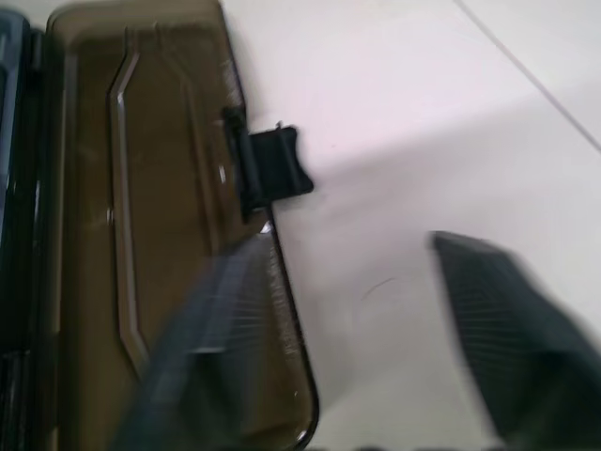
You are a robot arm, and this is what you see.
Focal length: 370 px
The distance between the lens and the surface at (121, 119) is 0.17 metres.
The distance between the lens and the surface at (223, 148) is 0.16 metres.
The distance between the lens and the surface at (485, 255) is 0.08 metres.
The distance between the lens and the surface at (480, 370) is 0.08 metres.
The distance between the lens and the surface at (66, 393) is 0.12 metres.
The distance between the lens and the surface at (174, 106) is 0.17 metres.
